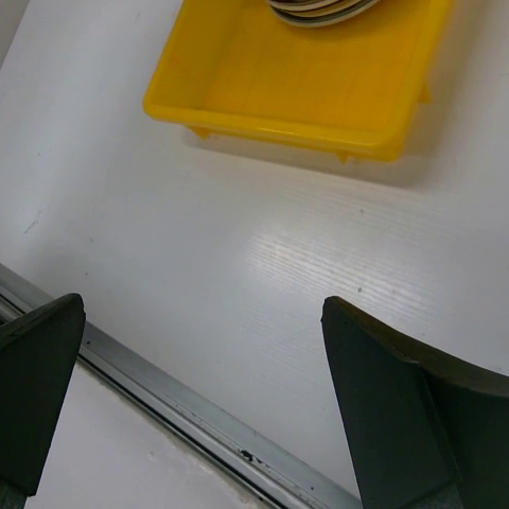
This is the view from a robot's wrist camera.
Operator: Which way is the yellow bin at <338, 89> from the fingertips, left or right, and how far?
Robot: Just about 11.0 cm right.
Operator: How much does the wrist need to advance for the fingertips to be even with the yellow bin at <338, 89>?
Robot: Roughly 26.1 cm.
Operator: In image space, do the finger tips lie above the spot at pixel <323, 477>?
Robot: Yes.
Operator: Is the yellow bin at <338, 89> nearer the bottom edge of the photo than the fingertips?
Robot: No.
